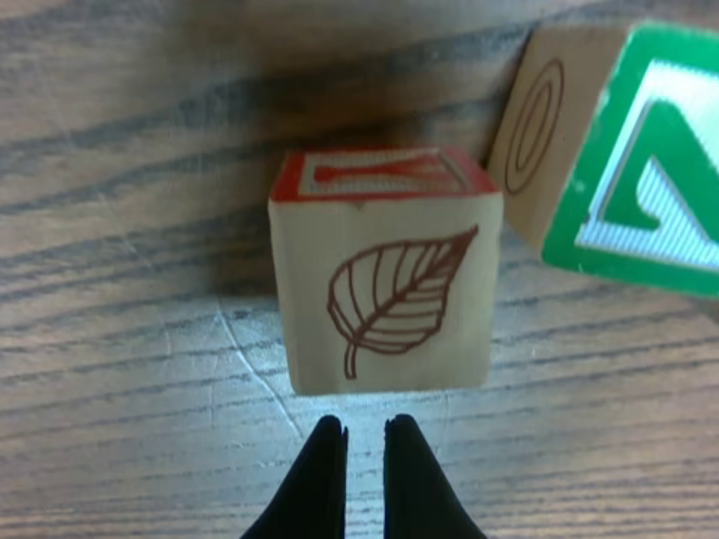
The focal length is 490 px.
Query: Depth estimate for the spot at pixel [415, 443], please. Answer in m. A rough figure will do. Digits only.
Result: 0.08
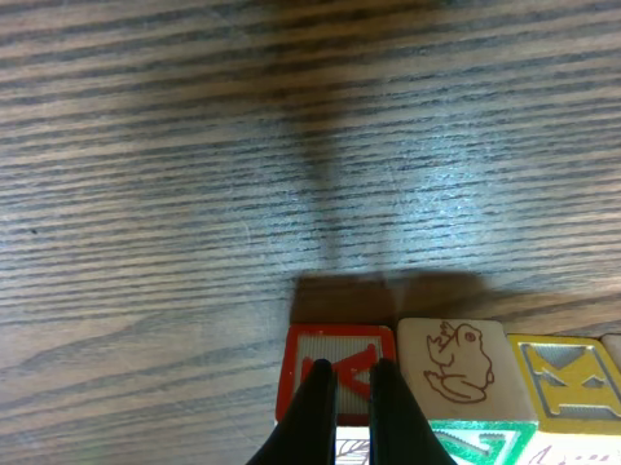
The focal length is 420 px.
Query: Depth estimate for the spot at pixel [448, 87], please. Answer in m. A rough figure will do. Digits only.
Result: 0.08
